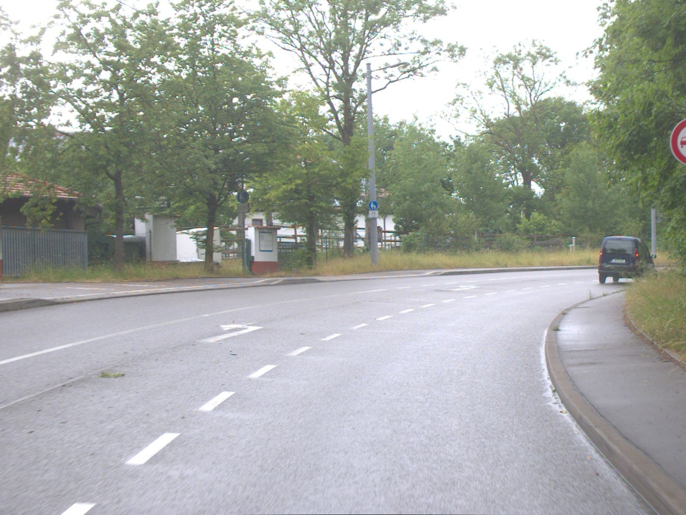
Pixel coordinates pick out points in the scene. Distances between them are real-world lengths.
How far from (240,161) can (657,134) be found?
27.8 metres

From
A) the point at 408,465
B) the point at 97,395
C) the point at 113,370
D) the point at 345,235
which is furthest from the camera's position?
the point at 345,235

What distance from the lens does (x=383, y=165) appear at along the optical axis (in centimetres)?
6326

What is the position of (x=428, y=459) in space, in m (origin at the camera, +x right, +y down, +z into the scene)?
(0.59, 1.39, 10.18)

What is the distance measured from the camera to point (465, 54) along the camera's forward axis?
69576mm

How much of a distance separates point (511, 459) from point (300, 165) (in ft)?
160

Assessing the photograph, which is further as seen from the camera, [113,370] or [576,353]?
[576,353]

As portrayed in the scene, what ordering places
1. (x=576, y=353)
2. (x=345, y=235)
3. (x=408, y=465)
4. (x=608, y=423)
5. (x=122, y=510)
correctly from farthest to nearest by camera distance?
(x=345, y=235) > (x=576, y=353) > (x=608, y=423) > (x=408, y=465) > (x=122, y=510)

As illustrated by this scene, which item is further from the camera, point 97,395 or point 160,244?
point 160,244

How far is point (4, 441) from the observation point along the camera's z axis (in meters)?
10.5

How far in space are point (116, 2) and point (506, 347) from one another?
23.5 m

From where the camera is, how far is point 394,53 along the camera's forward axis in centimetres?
6707

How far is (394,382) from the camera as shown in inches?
615

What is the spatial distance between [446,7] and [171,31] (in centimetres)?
2773

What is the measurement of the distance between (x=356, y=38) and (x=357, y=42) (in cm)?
19

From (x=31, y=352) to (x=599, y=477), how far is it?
9.61 meters

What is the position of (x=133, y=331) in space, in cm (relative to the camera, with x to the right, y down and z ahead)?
(-303, 106, 2124)

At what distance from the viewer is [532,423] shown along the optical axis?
12445mm

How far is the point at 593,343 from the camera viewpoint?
66.9 ft

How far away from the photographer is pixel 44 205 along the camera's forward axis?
41292 millimetres

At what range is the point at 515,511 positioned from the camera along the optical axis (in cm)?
841

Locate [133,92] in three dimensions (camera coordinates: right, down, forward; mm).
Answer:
(-5865, -4614, 41304)

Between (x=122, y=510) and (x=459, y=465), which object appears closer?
(x=122, y=510)
